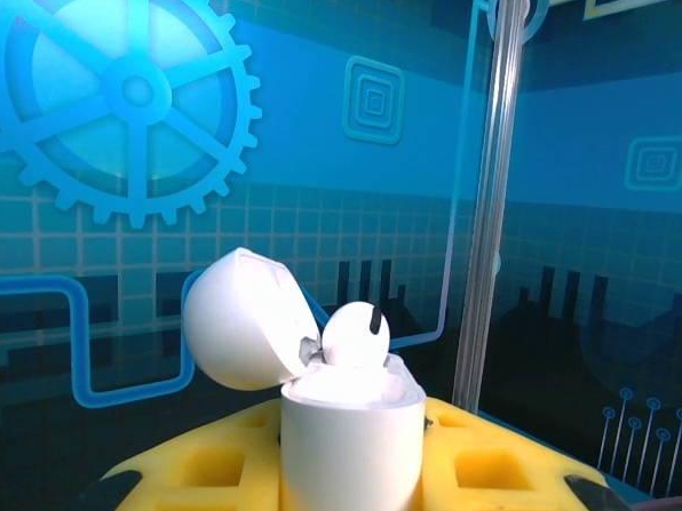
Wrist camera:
**Question:** Work out how far the spot at (x=435, y=241) is from the camera's viewpoint. Report lengths in m.
**Answer:** 0.785 m

**Question:** The spot at (x=517, y=489) or the spot at (x=636, y=125), which one's closer?
**Answer:** the spot at (x=517, y=489)

**Question:** What depth does the camera see the spot at (x=66, y=204) at? Report lengths in m.
**Answer:** 0.452 m

**Question:** nearer the camera? the spot at (x=12, y=125) or the spot at (x=327, y=144)
**Answer:** the spot at (x=12, y=125)

**Question:** Let me know the depth of the spot at (x=358, y=143). Report lengths in m.
**Answer:** 0.659 m

